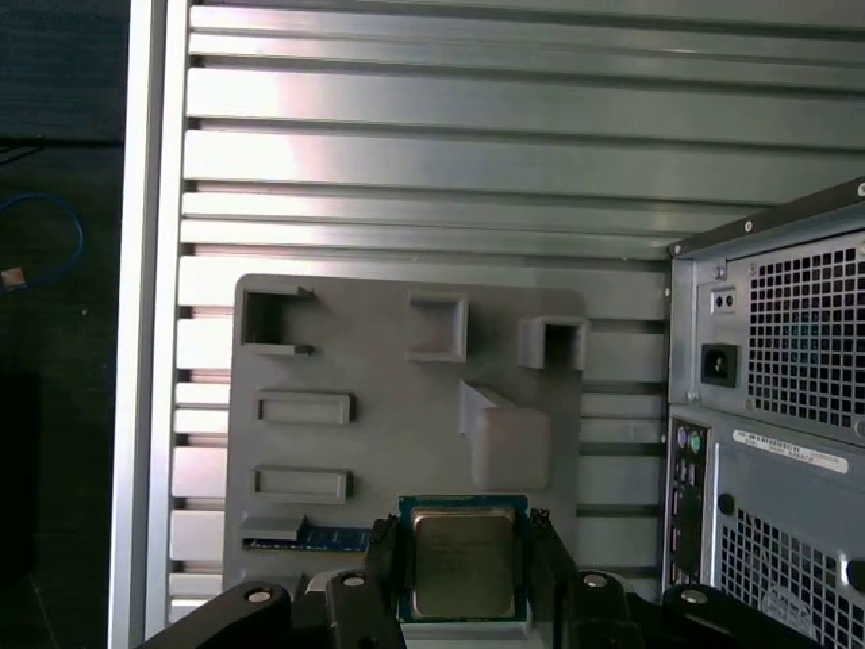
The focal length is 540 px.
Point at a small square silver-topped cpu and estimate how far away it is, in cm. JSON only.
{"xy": [464, 546], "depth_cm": 15.0}
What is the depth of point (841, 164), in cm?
35.0
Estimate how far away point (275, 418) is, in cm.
31.8
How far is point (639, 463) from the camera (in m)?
0.34
